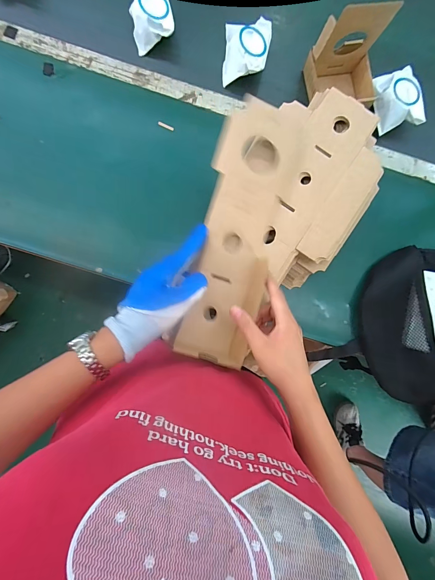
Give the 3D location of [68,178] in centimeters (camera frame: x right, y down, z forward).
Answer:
(-26.8, -20.1, 53.6)

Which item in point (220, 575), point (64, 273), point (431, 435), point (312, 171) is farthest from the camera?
point (64, 273)

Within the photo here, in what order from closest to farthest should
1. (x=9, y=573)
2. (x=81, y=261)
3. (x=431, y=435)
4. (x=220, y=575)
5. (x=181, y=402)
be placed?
1. (x=9, y=573)
2. (x=220, y=575)
3. (x=181, y=402)
4. (x=81, y=261)
5. (x=431, y=435)

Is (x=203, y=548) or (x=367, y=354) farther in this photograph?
(x=367, y=354)

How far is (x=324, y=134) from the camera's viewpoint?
0.469m

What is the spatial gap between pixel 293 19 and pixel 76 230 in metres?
0.572

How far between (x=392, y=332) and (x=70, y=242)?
586 mm

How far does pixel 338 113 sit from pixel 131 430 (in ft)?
1.744

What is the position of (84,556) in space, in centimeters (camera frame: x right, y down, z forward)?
(-6.6, 13.2, 14.8)

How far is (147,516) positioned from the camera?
0.568 ft

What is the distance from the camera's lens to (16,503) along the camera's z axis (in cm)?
16.2

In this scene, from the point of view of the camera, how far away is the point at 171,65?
56.4 cm

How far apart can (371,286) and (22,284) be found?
1.304 metres

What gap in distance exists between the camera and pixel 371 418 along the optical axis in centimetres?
127.2

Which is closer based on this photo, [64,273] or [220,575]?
[220,575]

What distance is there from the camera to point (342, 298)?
21.61 inches

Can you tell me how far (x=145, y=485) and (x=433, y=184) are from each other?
2.257 feet

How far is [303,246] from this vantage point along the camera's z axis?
45.2 cm

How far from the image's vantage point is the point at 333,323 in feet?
1.764

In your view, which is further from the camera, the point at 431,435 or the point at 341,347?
the point at 431,435

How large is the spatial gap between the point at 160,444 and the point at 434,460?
931 mm

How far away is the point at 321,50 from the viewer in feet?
1.671

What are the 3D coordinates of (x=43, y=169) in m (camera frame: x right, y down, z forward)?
(-0.313, -0.217, 0.538)
